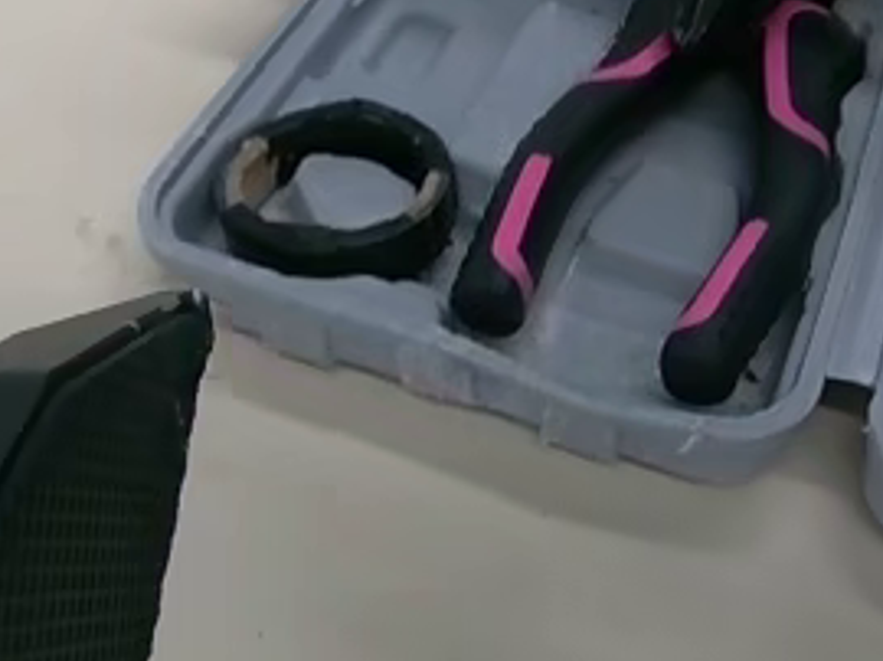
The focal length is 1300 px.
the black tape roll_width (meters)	0.043
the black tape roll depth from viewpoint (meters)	0.243
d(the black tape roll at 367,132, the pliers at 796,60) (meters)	0.083
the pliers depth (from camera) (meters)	0.250
